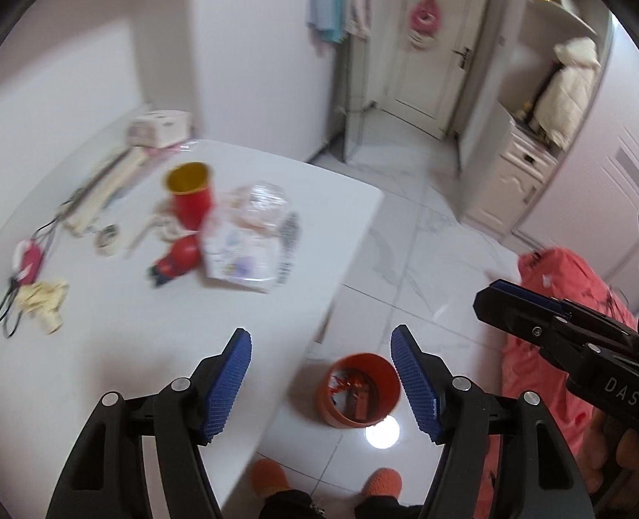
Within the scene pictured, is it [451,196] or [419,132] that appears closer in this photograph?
[451,196]

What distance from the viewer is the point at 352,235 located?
0.358 m

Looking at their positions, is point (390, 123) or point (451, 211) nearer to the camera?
point (451, 211)

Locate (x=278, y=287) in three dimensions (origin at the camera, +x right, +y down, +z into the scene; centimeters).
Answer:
(-4.8, 3.3, 30.1)

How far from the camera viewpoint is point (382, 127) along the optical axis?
89.39 inches

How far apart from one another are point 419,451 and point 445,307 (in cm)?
67.3

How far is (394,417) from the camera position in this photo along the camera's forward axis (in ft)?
2.693

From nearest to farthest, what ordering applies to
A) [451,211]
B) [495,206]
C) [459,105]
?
[495,206], [451,211], [459,105]

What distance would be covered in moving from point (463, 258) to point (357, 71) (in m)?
1.319

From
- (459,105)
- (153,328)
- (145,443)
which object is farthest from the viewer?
(459,105)

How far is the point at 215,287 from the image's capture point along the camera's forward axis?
11.52 inches

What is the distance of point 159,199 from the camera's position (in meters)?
0.378

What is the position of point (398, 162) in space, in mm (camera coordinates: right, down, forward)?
(614, -768, 1875)

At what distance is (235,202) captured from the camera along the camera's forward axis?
0.302 meters

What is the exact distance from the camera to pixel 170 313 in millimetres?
266

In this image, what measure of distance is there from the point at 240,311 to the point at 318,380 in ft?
2.424

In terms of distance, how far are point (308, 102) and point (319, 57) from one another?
28.6 cm

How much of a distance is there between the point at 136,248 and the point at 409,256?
4.028 ft

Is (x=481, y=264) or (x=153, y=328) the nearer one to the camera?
(x=153, y=328)

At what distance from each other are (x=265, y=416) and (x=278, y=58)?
1174 millimetres

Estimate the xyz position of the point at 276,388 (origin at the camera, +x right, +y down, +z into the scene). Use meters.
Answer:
(-0.043, 0.127, 0.233)

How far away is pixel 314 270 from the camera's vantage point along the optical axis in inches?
12.52

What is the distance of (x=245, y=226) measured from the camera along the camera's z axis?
12.20 inches
